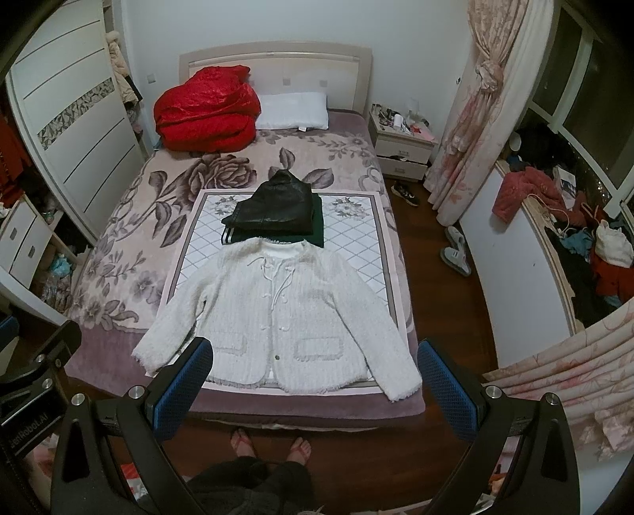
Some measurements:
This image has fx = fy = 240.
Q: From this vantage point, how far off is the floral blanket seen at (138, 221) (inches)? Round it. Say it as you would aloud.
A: Thirty-eight inches
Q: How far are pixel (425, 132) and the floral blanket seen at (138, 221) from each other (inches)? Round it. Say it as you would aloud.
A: Seventy-eight inches
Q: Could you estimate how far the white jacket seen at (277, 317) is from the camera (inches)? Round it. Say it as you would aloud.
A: Thirty-one inches
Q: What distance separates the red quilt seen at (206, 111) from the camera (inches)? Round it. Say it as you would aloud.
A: Forty-two inches
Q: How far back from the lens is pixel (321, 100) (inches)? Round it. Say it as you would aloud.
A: Fifty-six inches
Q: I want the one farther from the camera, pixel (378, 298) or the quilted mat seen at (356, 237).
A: The quilted mat seen at (356, 237)
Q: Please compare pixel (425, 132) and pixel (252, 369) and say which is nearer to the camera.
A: Pixel (252, 369)
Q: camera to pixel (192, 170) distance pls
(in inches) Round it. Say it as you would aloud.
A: Forty-five inches
